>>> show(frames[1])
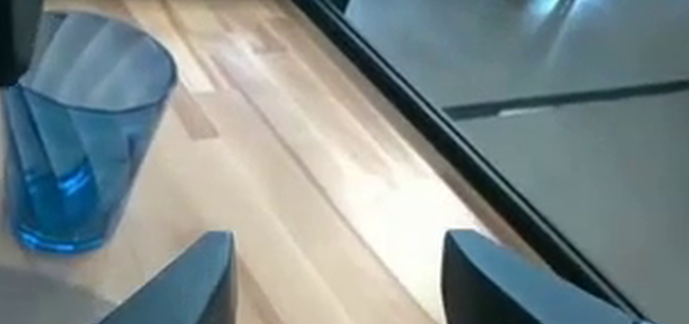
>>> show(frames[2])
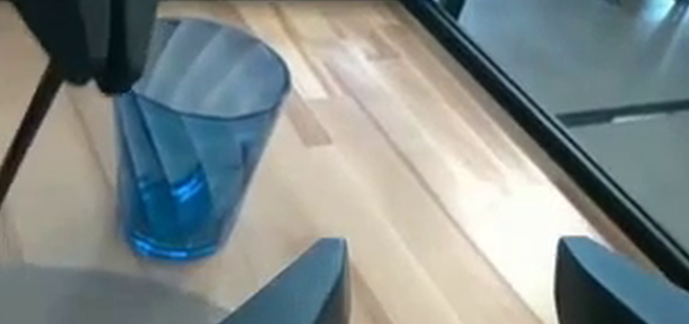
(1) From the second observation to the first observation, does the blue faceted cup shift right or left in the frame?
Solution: left
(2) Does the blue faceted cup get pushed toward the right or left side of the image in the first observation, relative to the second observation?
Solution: left
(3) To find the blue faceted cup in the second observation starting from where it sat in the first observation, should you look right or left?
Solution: right
